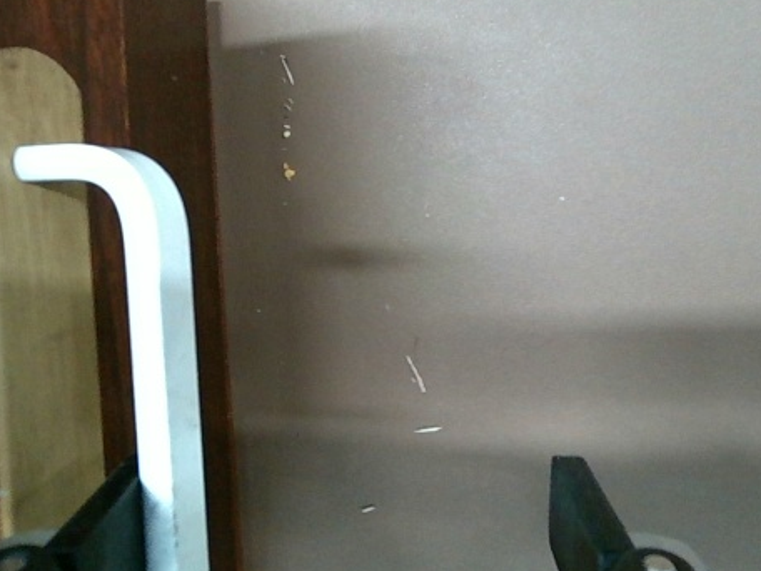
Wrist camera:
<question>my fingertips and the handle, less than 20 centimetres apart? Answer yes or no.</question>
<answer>Yes</answer>
